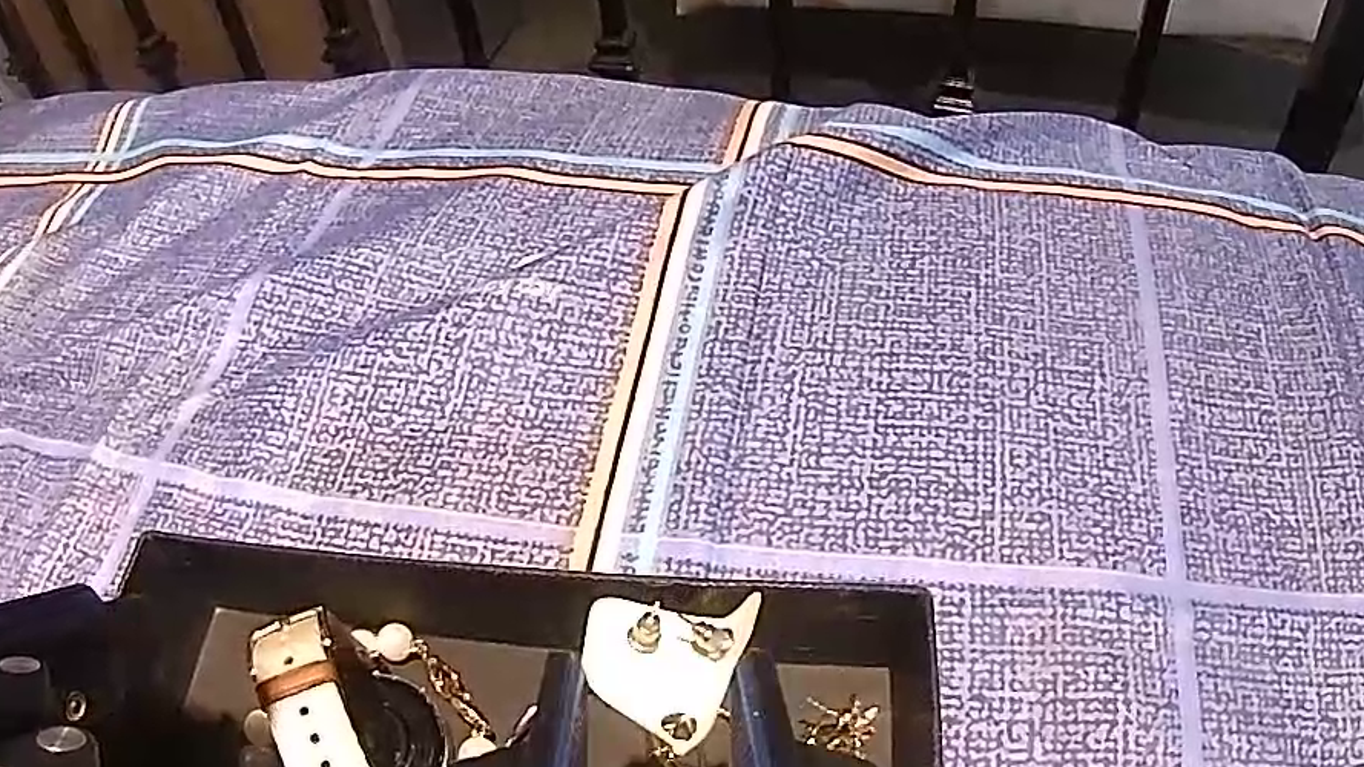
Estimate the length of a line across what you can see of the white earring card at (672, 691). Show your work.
Actual size ~ 2.1 cm
Edges: (670, 610), (675, 756)
Apparent size = sqrt((675 - 670)**2 + (756 - 610)**2) = 146 px
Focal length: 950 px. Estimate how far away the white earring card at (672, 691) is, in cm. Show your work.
Distance from the camera = focal length * actual size / apparent size = 950 * 2.1 / 146 = 13.7 cm
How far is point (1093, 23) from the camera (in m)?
0.86
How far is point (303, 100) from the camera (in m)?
0.39
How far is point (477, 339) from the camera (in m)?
0.29
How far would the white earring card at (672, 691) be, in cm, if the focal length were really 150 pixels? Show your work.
Distance from the camera = focal length * actual size / apparent size = 150 * 2.1 / 146 = 2.2 cm
